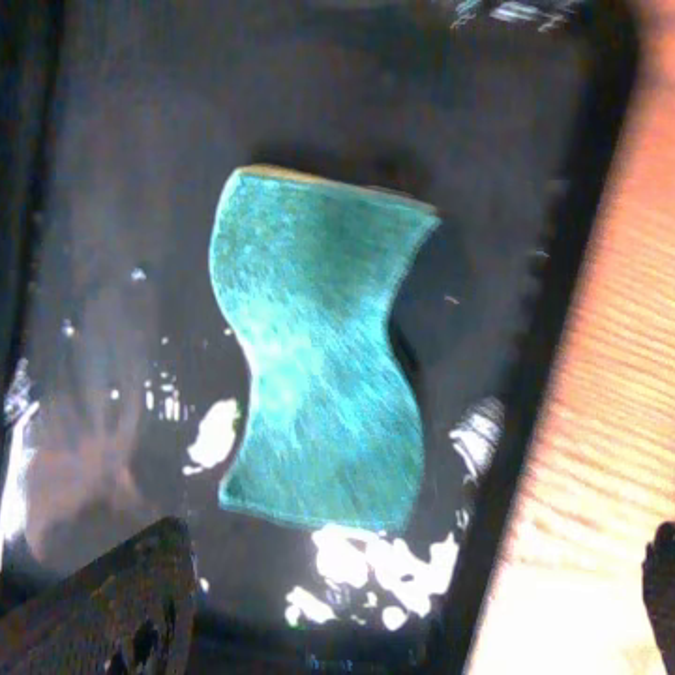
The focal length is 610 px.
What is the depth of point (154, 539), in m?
0.08
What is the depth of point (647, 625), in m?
0.26
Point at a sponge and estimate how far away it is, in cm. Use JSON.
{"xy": [323, 357], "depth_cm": 19.9}
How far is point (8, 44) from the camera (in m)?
0.18
